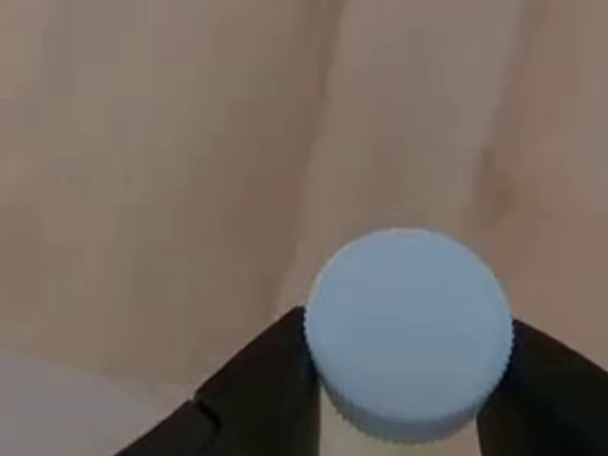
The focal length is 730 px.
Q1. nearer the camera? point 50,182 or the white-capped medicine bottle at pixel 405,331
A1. white-capped medicine bottle at pixel 405,331

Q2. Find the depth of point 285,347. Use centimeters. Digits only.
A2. 9.0

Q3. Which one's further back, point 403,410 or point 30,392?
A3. point 30,392

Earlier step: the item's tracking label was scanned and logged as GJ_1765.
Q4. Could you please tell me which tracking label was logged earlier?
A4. The tracking label logged earlier was GJ_1765.

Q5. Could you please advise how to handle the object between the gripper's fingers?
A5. Grip it gently and keep it upright.

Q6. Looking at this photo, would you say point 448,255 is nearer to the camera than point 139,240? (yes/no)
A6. yes

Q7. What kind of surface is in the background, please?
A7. A light brown, wood-like surface

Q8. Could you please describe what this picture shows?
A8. A dark two-fingered gripper is around an object with a round, pale bluish-white ridged cap, above a blurry light brown surface that looks like wood.

